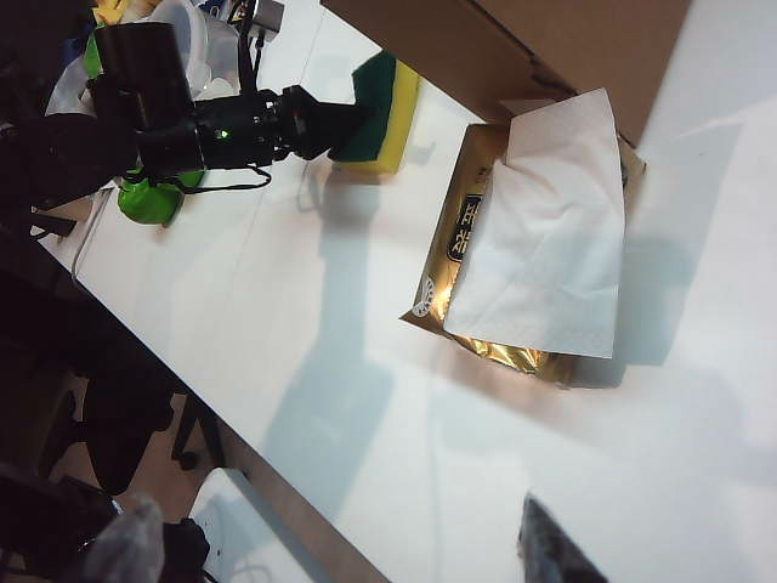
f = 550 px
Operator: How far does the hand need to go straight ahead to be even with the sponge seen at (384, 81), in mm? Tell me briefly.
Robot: 437 mm.
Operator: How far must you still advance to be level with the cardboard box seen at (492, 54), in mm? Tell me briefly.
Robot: Roughly 220 mm.
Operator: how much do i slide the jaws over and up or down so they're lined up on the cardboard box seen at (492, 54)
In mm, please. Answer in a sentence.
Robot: Slide 50 mm to the right and 40 mm up.
